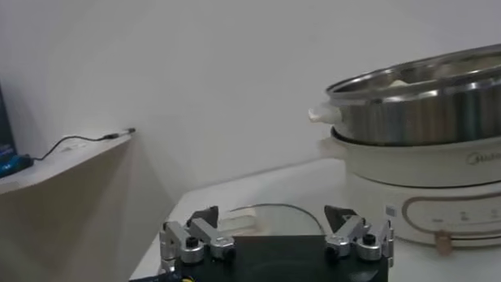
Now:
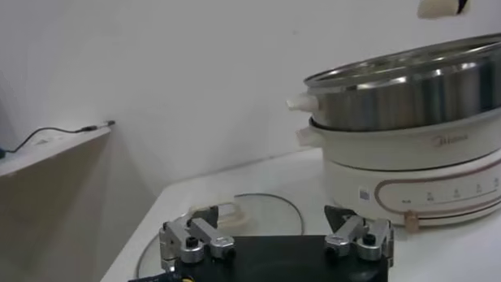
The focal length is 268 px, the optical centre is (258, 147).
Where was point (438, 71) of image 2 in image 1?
[473, 85]
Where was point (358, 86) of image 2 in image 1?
[384, 99]
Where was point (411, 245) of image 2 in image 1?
[441, 265]
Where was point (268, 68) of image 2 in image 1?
[287, 75]
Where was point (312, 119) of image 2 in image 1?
[334, 129]
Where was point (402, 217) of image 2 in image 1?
[432, 236]
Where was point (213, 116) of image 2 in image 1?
[232, 124]
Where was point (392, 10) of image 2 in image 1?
[417, 12]
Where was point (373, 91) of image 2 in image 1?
[401, 104]
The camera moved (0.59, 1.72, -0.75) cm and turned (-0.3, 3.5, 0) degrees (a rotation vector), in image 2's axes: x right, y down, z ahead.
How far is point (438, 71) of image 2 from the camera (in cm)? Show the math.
Same point in image 1: (473, 85)
Lens distortion: small
Without the rotation = (473, 85) rotated by (0.3, -3.5, 0) degrees = (448, 86)
Shift in y = 86 - 71 = 15 px
Pixels from centre = 86 - 147 = -61 px
Depth = (focal length * move down - pixels from centre * move ahead) / shift = (268 * 1.72 - (-61) * (-0.75)) / 15 = (460.96 - 45.75) / 15 = 415.21 / 15 = 27.7 cm
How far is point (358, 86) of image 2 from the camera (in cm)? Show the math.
Same point in image 1: (384, 99)
Lens distortion: small
Without the rotation = (384, 99) rotated by (0.3, -3.5, 0) degrees = (365, 99)
Shift in y = 99 - 86 = 13 px
Pixels from centre = 99 - 147 = -48 px
Depth = (focal length * move down - pixels from centre * move ahead) / shift = (268 * 1.72 - (-48) * (-0.75)) / 13 = (460.96 - 36) / 13 = 424.96 / 13 = 32.7 cm
